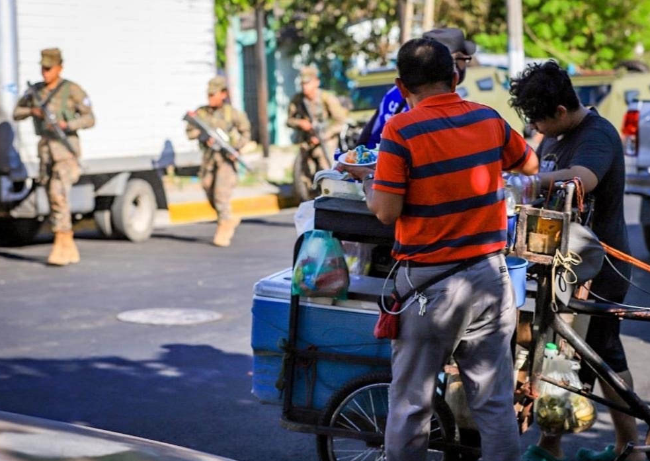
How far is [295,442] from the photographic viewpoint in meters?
9.78

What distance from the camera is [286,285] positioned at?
328 inches

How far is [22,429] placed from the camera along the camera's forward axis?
4716 millimetres

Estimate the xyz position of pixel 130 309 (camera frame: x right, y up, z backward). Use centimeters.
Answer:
(-153, -62, -1527)

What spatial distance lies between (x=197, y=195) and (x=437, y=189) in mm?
21605

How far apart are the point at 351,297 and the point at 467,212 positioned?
134cm

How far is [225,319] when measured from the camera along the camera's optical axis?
48.0 feet

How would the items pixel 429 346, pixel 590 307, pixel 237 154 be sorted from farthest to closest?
1. pixel 237 154
2. pixel 590 307
3. pixel 429 346

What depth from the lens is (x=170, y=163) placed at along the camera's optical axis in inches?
928

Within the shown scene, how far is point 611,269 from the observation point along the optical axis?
28.8 feet

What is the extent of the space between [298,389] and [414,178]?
1.80 m

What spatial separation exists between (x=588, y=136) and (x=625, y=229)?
0.68 meters

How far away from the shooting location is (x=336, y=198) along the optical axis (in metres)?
7.89

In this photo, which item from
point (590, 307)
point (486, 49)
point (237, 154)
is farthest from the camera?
point (486, 49)

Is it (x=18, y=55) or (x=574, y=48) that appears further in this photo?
(x=574, y=48)

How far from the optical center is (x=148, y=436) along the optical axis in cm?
996

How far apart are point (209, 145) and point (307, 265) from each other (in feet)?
46.7

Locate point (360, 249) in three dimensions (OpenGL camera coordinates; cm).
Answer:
(16, -8, -857)

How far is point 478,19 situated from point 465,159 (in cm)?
3923

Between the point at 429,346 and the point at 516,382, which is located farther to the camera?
the point at 516,382

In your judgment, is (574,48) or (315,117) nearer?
(315,117)

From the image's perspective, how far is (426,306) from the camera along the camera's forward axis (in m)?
6.87

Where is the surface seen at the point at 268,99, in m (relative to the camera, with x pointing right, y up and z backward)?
(-1.22, 2.81, -41.63)
